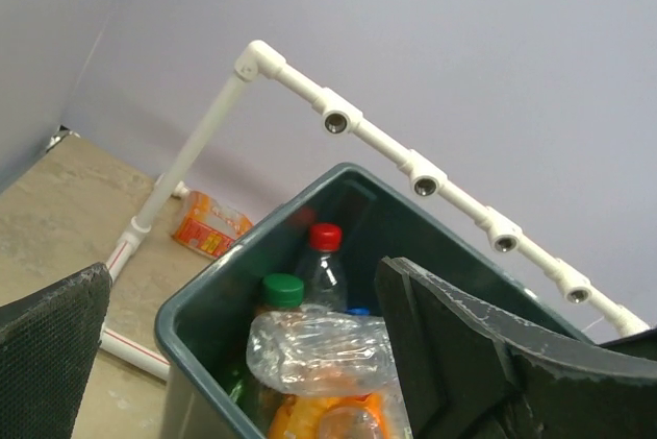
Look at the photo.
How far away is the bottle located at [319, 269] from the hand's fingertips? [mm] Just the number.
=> 304
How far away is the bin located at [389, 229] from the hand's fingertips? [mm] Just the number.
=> 333
